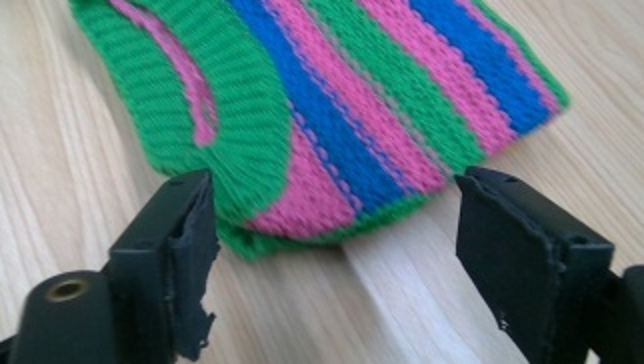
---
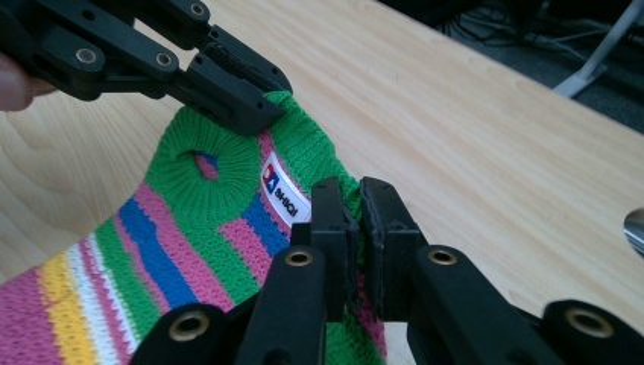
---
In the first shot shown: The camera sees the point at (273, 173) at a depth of 0.13 metres.
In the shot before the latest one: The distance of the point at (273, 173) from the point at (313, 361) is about 0.05 metres.
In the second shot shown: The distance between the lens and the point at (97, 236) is 0.19 metres.
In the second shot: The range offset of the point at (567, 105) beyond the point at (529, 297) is 0.09 metres.
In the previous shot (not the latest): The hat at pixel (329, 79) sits 0.14 metres from the camera.
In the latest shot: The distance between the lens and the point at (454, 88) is 0.29 metres.
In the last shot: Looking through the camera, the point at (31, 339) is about 0.14 metres away.
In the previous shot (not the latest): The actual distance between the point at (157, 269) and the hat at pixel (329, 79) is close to 0.09 metres.
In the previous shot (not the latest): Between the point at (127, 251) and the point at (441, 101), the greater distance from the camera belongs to the point at (441, 101).
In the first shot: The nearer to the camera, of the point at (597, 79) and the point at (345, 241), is the point at (345, 241).
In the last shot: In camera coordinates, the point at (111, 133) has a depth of 0.25 metres.
